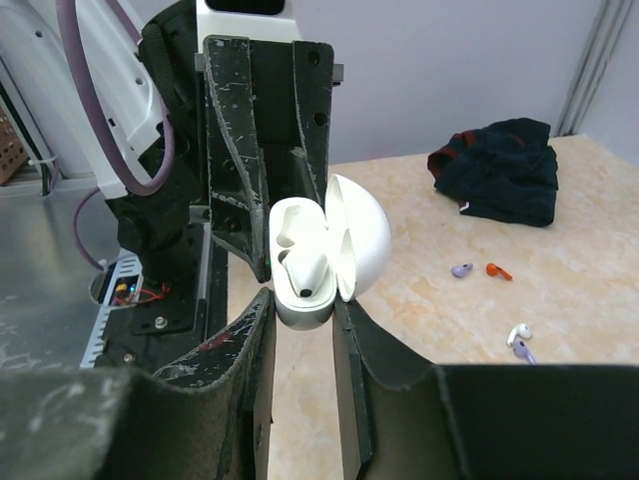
how far is the white earbud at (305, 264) from the camera along each axis (x right, y down, z forward)? give three numbers in cm.
(-0.5, 0.7, 12.3)

